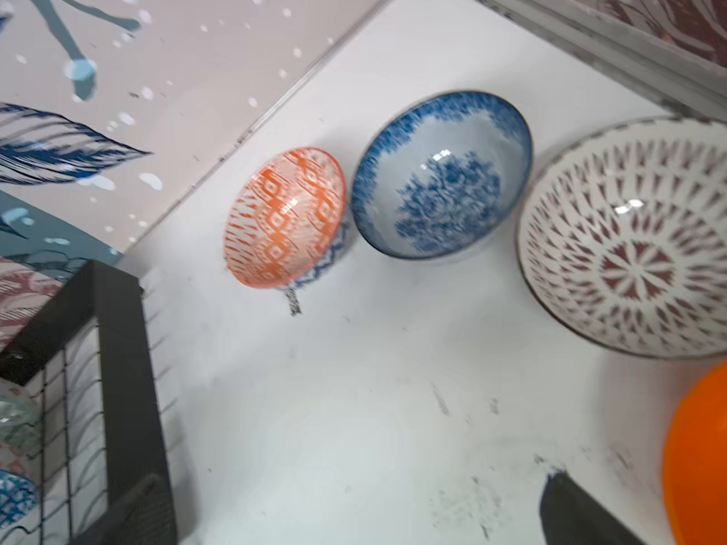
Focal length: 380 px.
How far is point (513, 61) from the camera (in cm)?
31.0
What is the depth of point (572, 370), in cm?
21.5
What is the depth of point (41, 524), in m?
0.352
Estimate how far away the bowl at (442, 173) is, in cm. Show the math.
Physical span ~ 10.0 cm
Edge pixels: (402, 114), (481, 237)
Span in pixels = sqrt((481 - 402)**2 + (237 - 114)**2) = 146 px
Distance = focal length * physical span / span in pixels = 380 * 10.0 / 146 = 26.0 cm
